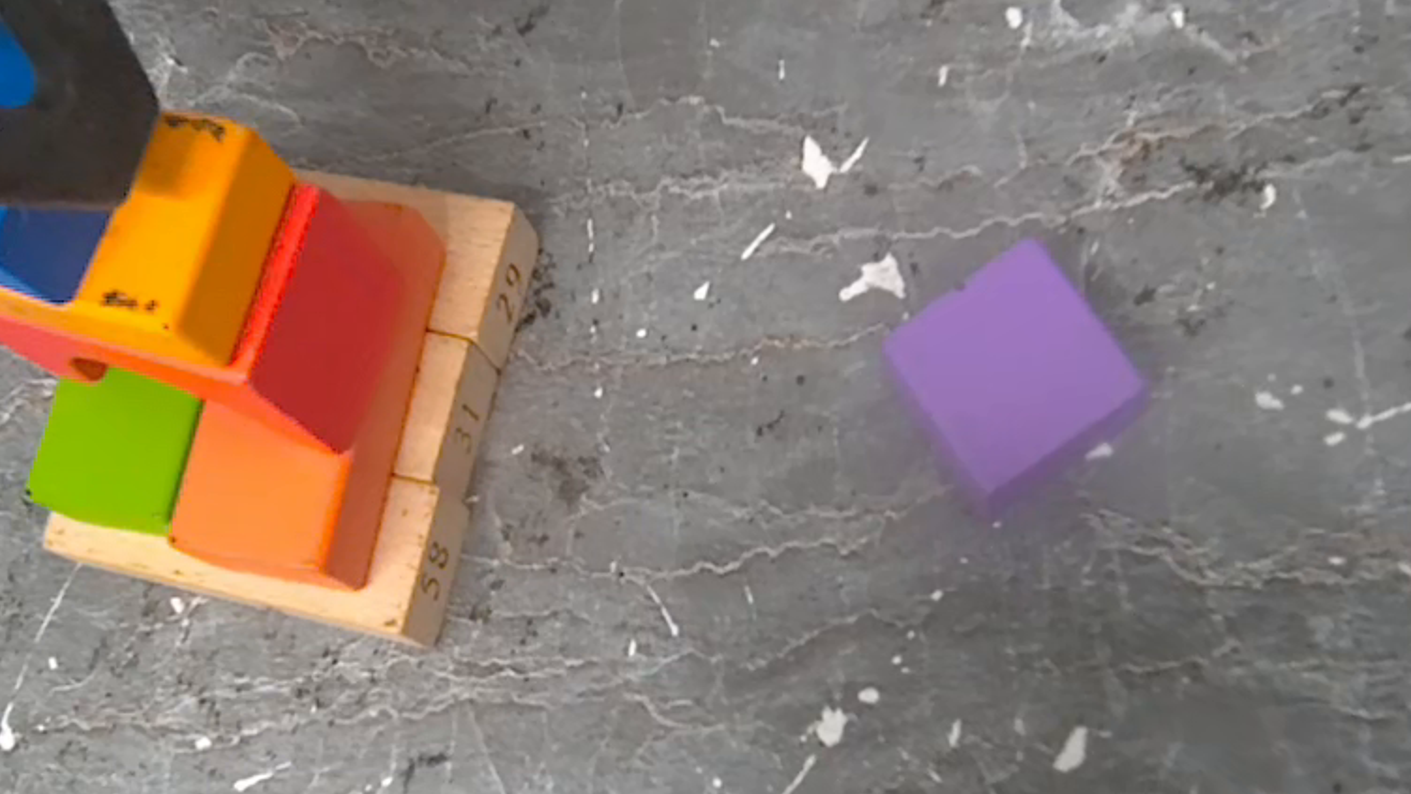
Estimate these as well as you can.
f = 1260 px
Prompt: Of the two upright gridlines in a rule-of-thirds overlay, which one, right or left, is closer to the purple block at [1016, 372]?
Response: right

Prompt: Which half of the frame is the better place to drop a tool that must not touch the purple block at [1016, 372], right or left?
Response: left

